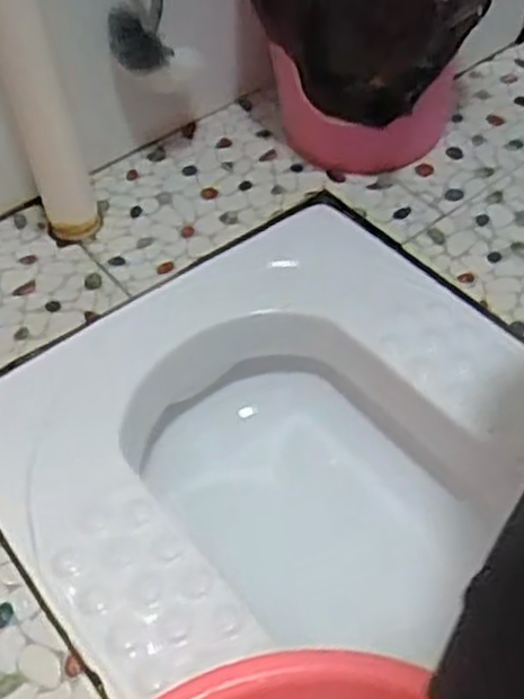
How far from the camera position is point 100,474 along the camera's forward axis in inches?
28.00

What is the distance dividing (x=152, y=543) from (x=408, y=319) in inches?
11.96

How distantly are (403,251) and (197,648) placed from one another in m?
0.421

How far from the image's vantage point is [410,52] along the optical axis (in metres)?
0.789

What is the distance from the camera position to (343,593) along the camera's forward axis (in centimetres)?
84.7

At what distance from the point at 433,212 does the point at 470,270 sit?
0.300 ft

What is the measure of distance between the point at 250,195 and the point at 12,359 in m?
0.299

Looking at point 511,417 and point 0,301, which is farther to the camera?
point 0,301

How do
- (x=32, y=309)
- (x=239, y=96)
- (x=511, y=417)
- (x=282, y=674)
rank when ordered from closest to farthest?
(x=282, y=674), (x=511, y=417), (x=32, y=309), (x=239, y=96)

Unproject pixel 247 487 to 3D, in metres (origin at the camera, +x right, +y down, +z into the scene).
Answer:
(-0.013, 0.129, 0.847)

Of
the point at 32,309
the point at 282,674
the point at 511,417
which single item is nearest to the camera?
the point at 282,674

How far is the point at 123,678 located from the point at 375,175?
1.847ft

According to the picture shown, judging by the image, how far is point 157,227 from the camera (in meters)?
0.893

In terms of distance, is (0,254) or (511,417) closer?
(511,417)

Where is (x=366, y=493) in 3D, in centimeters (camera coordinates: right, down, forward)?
(10.3, 14.0, 87.7)

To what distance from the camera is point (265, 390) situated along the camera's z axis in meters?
0.870

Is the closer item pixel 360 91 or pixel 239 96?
pixel 360 91

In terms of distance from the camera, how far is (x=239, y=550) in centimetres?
83.2

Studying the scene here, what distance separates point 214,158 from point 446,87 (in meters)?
0.282

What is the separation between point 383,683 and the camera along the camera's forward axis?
1.611 ft

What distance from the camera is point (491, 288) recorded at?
0.811m

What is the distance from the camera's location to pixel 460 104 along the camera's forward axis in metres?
1.008

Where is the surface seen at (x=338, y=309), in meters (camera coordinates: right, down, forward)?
(0.071, -0.038, 0.819)
